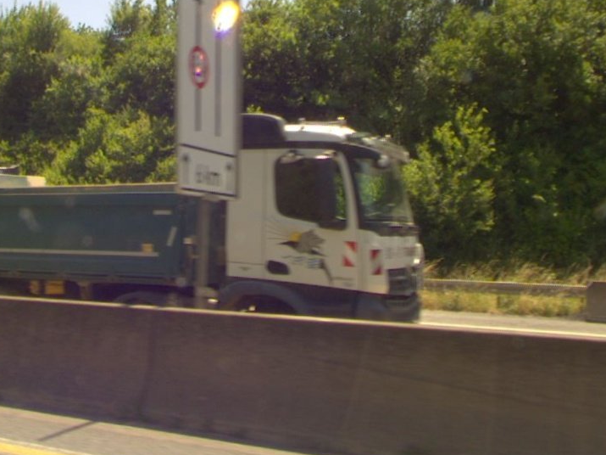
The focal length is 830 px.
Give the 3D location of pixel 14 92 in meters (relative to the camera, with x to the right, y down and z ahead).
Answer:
(-15.99, -7.25, 44.22)

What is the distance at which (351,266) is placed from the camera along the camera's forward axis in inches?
389

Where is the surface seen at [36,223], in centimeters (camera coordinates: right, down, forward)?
(-376, -5, 1134)

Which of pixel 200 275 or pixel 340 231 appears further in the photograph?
pixel 200 275

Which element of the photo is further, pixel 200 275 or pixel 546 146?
pixel 546 146

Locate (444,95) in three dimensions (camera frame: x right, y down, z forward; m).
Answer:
(5.01, -4.63, 31.67)

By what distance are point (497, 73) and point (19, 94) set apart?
86.0 feet

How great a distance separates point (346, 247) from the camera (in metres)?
9.87

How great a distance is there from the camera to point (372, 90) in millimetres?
34025

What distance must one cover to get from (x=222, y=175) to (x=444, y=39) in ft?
86.3

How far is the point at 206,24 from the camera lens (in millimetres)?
7825

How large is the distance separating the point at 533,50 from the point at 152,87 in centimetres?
1756

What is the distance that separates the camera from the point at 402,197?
1091 cm

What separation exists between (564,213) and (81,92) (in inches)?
932

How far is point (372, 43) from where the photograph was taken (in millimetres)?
34025

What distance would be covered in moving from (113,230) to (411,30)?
2797 cm

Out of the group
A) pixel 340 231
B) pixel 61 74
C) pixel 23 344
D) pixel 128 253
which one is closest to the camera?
pixel 23 344

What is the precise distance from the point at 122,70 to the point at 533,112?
62.2 feet

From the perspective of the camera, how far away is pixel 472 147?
27505 mm

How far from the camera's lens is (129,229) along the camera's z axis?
1075 cm

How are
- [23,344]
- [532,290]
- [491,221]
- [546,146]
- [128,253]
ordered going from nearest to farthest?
[23,344], [128,253], [532,290], [491,221], [546,146]

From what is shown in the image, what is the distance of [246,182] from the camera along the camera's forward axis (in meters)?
10.3

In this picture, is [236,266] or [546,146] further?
[546,146]
